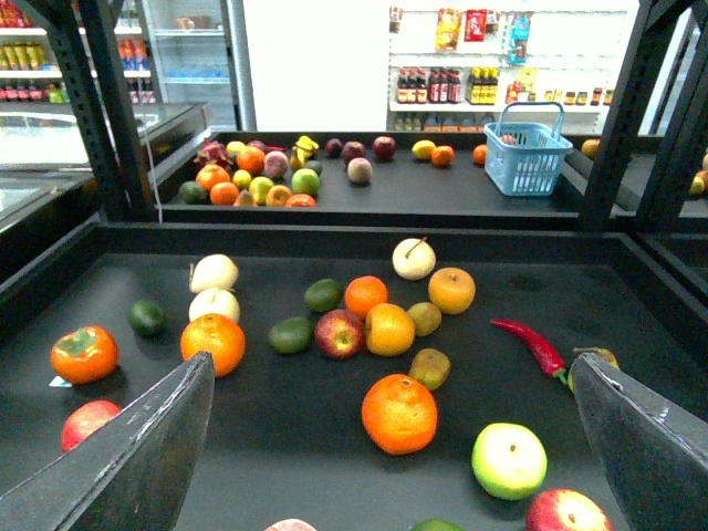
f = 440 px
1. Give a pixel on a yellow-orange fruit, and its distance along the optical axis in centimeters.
(391, 329), 70.1 cm
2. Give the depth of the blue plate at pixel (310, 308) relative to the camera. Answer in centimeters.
blue plate not visible
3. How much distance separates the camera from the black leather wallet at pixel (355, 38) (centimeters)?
no black leather wallet in this image
